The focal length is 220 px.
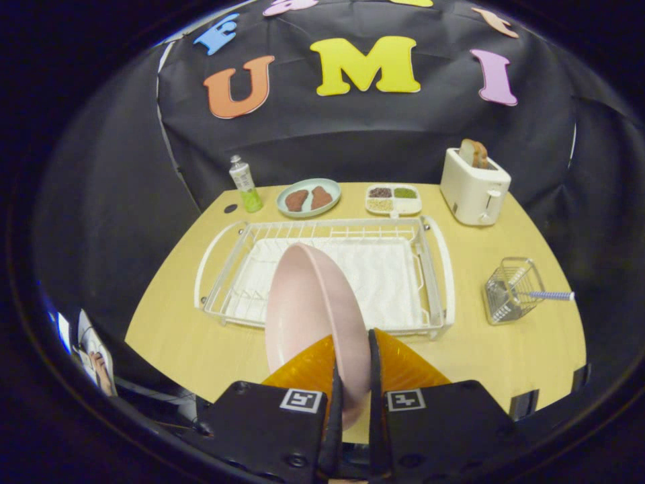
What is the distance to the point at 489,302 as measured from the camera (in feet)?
0.928

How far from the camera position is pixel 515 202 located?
1.665ft

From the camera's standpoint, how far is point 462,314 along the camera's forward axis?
0.305 m

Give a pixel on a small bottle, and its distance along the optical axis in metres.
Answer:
[245,183], 0.606 metres

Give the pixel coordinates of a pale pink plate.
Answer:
[306,309]

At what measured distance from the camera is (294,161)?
0.789 meters

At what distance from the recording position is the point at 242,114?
0.654 meters

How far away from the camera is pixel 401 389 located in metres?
0.068

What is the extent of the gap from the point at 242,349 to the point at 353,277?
0.891 feet

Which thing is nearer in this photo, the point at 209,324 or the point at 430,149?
the point at 209,324

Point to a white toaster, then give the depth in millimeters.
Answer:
(474, 186), 394 millimeters

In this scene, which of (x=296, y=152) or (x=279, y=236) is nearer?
(x=279, y=236)

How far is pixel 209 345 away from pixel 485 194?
28.26 inches

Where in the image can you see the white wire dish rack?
(387, 279)

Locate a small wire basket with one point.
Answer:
[514,291]

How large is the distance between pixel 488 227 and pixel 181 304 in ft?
2.750

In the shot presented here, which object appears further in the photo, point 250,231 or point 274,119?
point 274,119

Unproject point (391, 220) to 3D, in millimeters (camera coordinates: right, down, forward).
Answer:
(143, -52, 438)

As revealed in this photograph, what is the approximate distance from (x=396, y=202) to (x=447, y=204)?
158mm

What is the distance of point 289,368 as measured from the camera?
94 mm

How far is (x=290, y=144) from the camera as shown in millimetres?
739

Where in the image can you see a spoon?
(549, 295)

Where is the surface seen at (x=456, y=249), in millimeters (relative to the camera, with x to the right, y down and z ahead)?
(303, 17, 427)
